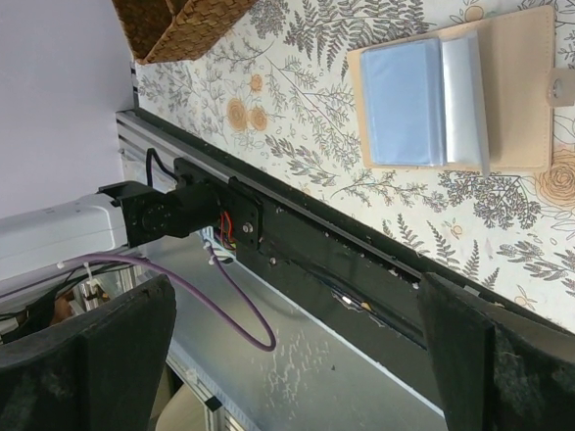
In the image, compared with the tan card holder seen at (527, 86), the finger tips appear lower.
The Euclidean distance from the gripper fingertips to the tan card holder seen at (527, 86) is 22.7cm.
